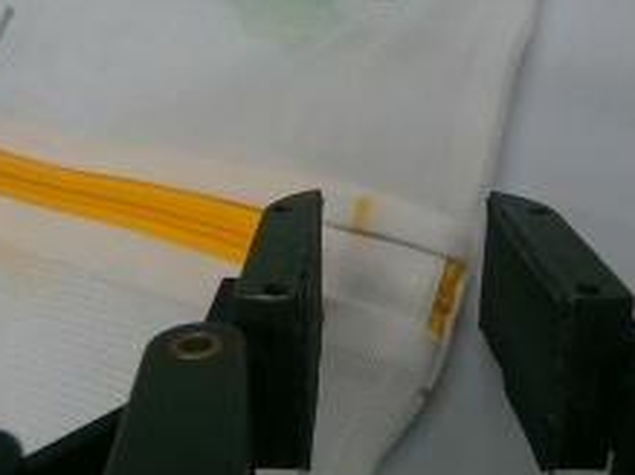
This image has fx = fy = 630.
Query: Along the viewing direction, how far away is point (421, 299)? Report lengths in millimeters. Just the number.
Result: 100
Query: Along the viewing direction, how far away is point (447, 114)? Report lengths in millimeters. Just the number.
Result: 142
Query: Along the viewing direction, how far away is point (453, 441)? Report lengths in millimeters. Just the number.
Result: 93
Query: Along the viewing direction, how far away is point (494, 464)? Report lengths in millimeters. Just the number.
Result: 109
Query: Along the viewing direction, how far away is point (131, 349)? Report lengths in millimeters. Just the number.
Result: 105
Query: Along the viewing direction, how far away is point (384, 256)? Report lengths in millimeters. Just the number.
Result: 106
